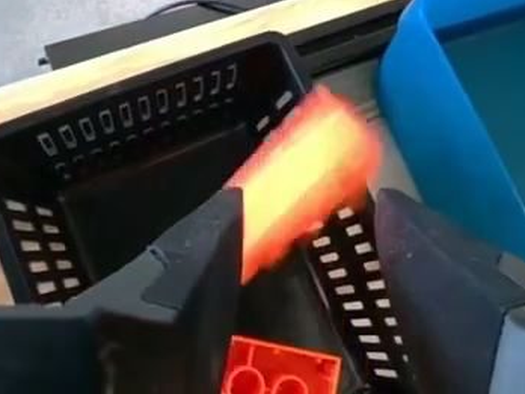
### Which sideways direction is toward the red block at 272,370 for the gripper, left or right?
left

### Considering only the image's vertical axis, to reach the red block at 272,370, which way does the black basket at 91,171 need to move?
down

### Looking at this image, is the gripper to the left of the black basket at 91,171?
nope

